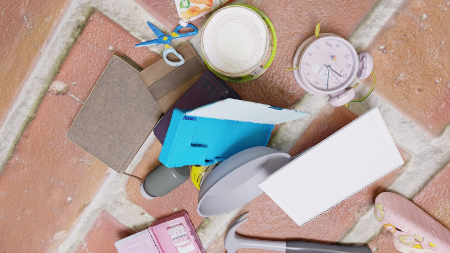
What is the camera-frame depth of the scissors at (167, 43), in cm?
62.0
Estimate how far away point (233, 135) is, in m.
0.517
